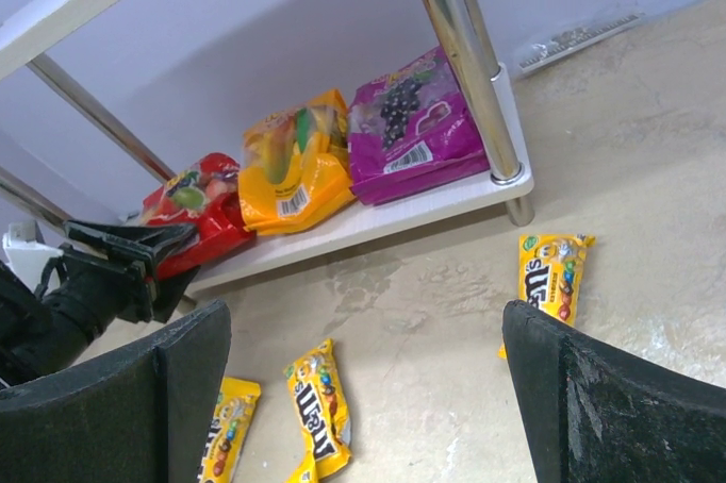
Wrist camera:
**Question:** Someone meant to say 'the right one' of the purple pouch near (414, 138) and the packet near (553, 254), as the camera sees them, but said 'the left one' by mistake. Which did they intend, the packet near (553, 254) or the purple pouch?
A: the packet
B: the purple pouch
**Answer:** A

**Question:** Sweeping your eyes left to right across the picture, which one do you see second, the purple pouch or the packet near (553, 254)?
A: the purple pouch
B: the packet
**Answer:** B

